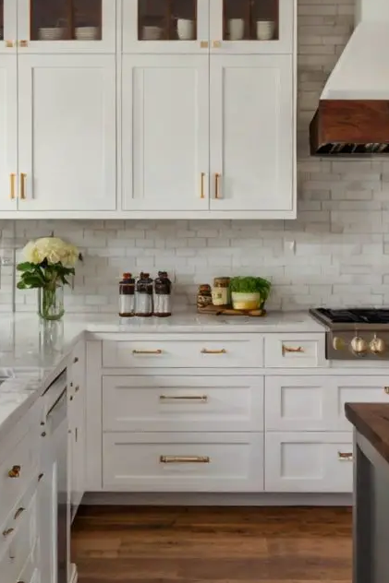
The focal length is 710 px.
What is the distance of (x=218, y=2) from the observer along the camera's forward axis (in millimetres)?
3504

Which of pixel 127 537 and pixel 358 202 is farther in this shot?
pixel 358 202

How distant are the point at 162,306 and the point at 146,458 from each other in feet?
2.54

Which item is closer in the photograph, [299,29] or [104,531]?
[104,531]

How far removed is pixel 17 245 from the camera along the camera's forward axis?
156 inches

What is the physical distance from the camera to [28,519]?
5.87ft

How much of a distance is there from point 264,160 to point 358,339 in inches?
38.9

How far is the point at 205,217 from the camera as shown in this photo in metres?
3.60

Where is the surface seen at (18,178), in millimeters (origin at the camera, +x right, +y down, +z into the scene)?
(-884, -570, 3534)

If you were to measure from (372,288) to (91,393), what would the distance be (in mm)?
1685

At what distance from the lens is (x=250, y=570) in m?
2.91

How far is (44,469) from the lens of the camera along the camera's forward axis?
2017 mm

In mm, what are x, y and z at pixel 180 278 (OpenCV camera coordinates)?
(-79, -76, 3999)

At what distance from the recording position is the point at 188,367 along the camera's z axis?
3.43 m

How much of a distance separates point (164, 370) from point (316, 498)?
0.99m

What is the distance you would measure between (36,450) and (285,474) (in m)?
1.85

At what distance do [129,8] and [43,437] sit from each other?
2.35 m

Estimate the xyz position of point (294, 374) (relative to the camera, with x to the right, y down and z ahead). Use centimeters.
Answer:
(47, 39, 344)

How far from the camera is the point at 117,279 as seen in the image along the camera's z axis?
399 cm

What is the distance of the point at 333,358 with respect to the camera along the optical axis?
342cm
